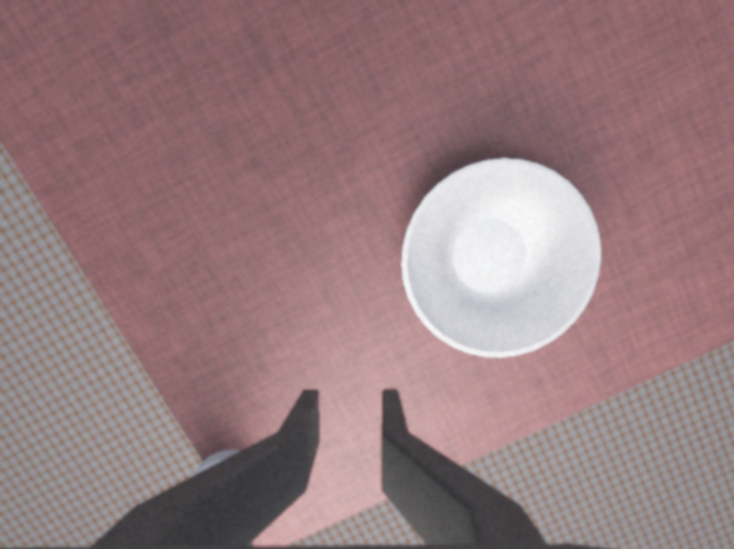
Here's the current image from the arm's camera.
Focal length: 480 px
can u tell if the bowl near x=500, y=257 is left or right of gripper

Relative to my fingers, the bowl near x=500, y=257 is on my right.

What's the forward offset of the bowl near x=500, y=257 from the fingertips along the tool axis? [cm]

The fingertips would draw level with the bowl near x=500, y=257 after a forward move of 31.3 centimeters.

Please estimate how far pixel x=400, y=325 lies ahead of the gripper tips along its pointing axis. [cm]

The forward distance from the fingertips along the gripper's axis to pixel x=400, y=325 is 31.6 centimeters.

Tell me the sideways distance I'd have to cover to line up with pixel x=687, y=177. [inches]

Laterally, pixel x=687, y=177 lies away from the gripper tips by 11.3 inches right.

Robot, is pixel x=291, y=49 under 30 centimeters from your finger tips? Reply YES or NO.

NO

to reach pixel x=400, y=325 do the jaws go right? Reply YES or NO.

YES

